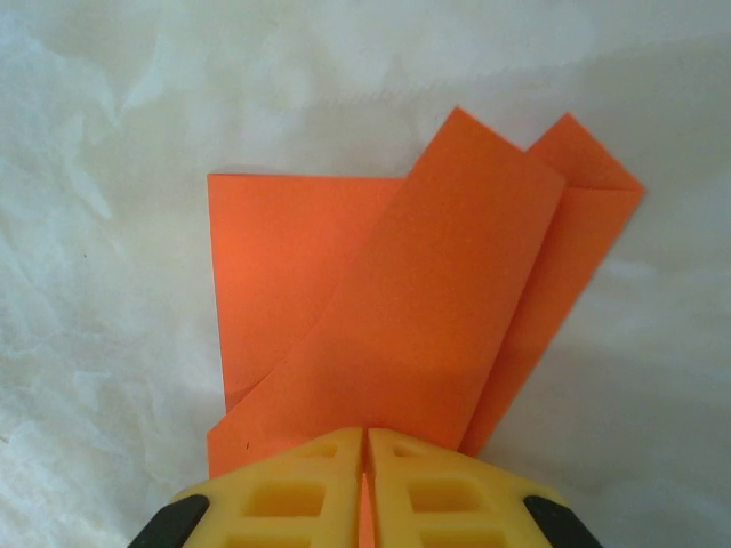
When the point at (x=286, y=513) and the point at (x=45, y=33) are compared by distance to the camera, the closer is the point at (x=286, y=513).
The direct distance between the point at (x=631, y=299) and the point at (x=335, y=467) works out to 5 cm.
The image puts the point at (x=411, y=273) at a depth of 7 cm.
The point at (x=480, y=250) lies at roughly 7 cm from the camera.
